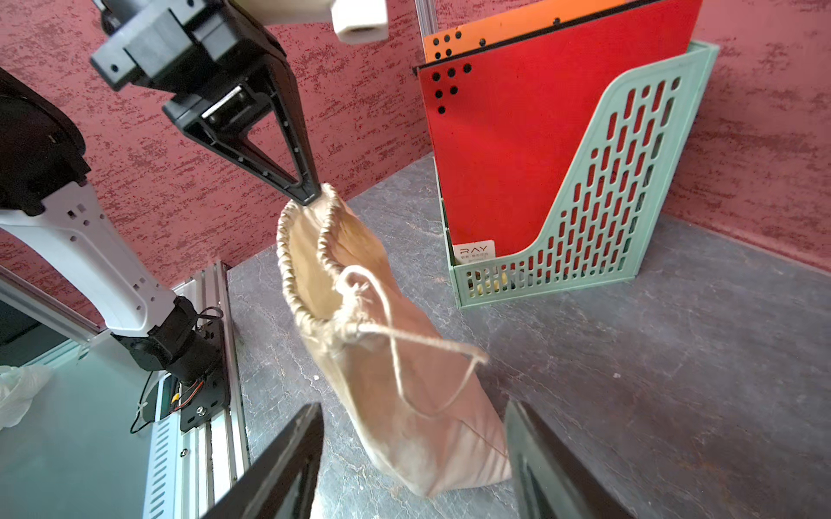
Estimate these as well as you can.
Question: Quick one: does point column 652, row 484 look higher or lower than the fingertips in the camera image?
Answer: lower

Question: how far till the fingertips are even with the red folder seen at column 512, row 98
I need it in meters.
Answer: about 0.26 meters

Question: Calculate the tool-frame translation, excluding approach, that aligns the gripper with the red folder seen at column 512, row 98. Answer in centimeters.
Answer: right 10 centimeters, then up 9 centimeters

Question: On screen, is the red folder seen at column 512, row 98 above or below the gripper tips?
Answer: above

